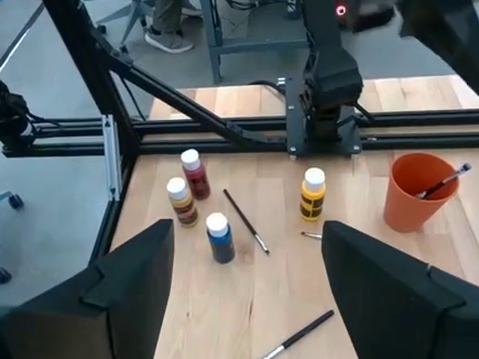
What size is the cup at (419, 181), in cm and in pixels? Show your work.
Actual size ≈ 11.1 cm
Endpoints: (384, 217), (442, 159)
Apparent size = √((442 − 384)² + (217 − 159)²) = 82 px
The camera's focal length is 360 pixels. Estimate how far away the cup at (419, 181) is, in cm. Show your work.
Depth = focal length × actual size ÷ apparent size = 360 × 11.1 ÷ 82 = 48.7 cm
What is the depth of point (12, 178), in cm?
188.6
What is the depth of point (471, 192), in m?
0.553
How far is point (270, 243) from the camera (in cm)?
55.0
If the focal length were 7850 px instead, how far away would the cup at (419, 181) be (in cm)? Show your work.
Depth = focal length × actual size ÷ apparent size = 7850 × 11.1 ÷ 82 = 1062.6 cm
